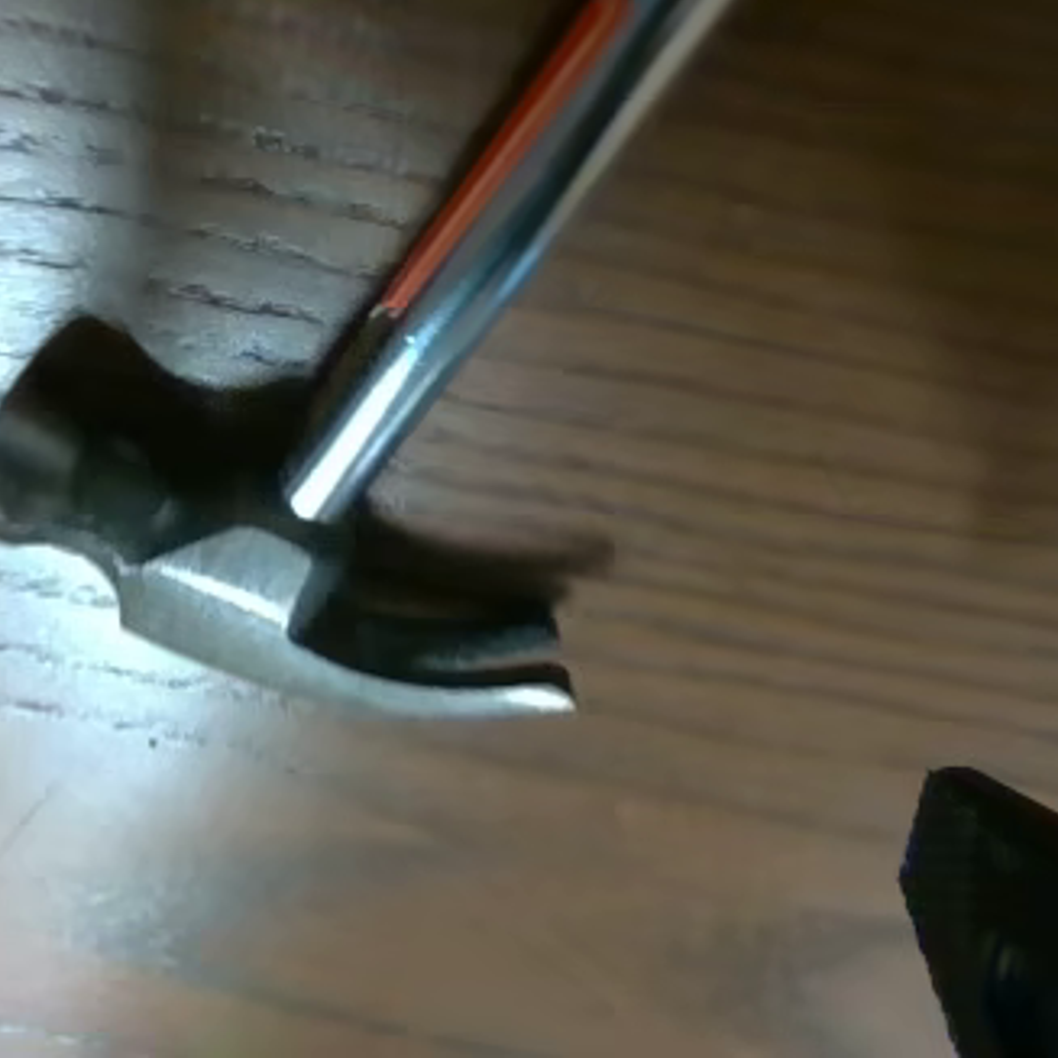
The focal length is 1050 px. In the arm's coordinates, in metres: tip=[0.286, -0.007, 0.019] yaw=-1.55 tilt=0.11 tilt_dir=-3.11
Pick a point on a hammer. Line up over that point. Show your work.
Hammer: at (218, 545)
Going straight down, the gripper lands at: (397, 671)
Error right in the image ≈ -0.019 m
Error up in the image ≈ 0.018 m
Image right, in the arm's axes = (cos(yaw), sin(yaw)) = (cos(-1.55), sin(-1.55)) = (0.021, -1.000)
Image up, in the arm's axes = (-sin(yaw), cos(yaw)) = (1.000, 0.021)
Move = error right · image right + error up · image up = -0.019 · (0.021, -1.000) + 0.018 · (1.000, 0.021) = (0.018, 0.019) m
Goal = tip + move = (0.286, -0.007) + (0.018, 0.019) = (0.304, 0.012) m
Distance to move = √(0.018² + 0.019²) = 0.026 m
Lined up to begin with (within 0.02 m)? 0.026 ≥ 0.02, so no
